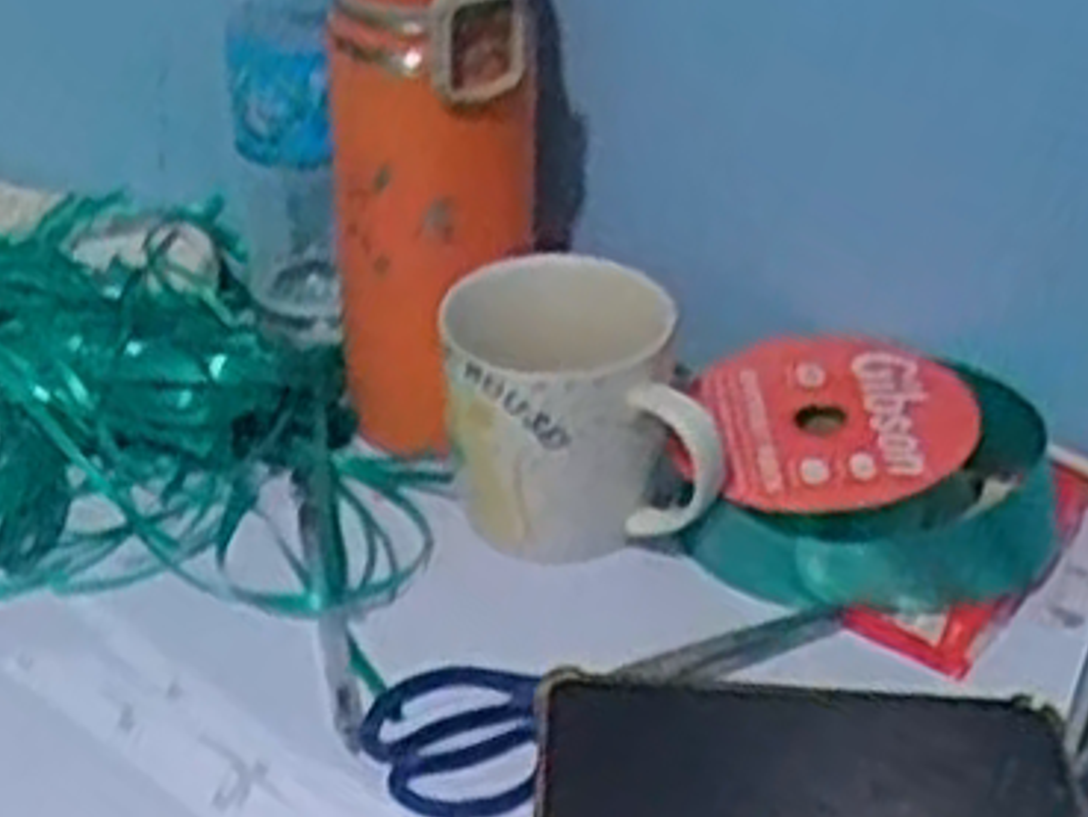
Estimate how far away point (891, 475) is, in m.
0.654
